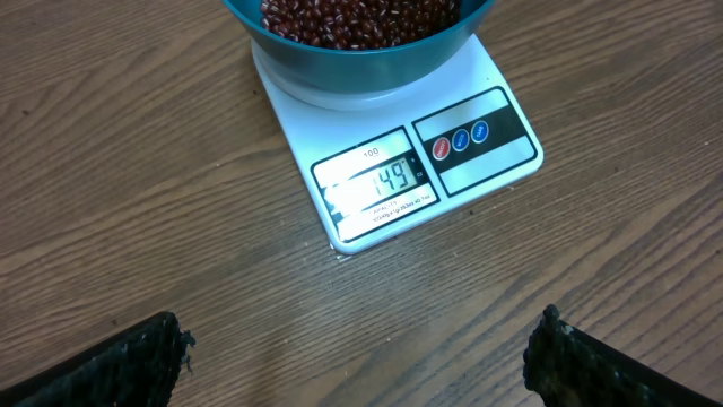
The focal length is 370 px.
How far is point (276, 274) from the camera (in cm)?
23.8
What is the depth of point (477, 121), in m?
0.243
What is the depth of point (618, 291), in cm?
22.9
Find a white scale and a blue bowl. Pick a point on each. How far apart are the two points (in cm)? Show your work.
White scale: at (404, 150), depth ≈ 23.9 cm
Blue bowl: at (377, 69), depth ≈ 18.0 cm
Offset across the image ≈ 3.7 cm
Depth offset = 23.9 − 18.0 = 5.9 cm
Straight-line distance = √(offset across the image² + depth offset²) = √(3.7² + 5.9²) = 7.0 cm
